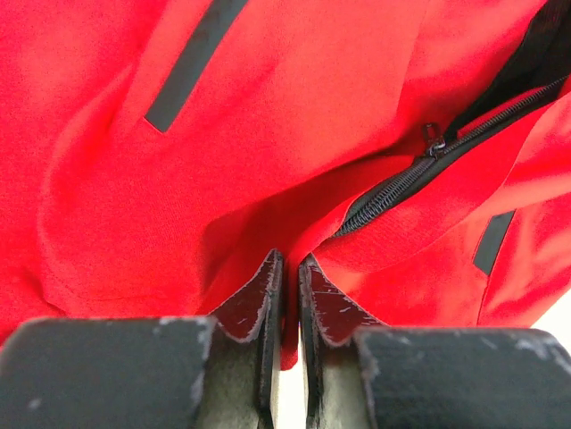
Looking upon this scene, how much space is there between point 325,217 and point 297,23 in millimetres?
84

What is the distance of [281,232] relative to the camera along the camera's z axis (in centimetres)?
16.5

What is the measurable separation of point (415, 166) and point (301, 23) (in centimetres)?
8.2

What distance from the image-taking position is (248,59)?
15.1 centimetres

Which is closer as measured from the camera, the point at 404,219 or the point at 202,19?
the point at 202,19

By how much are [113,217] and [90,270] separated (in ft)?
0.09

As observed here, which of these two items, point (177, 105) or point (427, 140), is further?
point (427, 140)

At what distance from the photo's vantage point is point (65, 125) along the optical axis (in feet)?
0.48

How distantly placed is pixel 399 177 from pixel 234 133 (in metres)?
0.08

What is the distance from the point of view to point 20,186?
0.486 ft

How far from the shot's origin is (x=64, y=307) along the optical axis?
17.0 centimetres

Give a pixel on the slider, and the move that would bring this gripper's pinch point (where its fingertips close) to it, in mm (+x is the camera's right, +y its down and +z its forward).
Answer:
(434,138), offset (71, -58, 25)

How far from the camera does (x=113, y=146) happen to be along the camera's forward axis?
15.5 centimetres

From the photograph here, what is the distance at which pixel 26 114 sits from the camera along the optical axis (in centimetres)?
14.3

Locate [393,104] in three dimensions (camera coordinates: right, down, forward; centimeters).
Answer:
(4.8, -5.2, 16.2)

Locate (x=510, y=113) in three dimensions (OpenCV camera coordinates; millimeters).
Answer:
(106, -49, 166)

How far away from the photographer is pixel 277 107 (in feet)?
0.51
